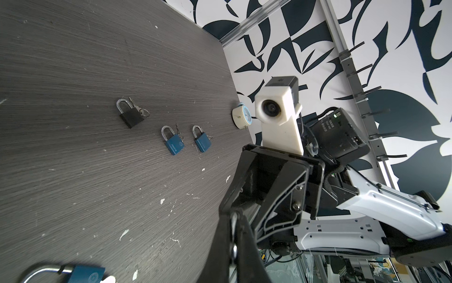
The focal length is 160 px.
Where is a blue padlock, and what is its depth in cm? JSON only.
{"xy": [203, 142], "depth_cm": 43.9}
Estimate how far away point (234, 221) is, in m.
0.09
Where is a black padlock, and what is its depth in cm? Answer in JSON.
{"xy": [131, 116], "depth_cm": 29.7}
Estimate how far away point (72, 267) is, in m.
0.19
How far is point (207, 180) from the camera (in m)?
0.43
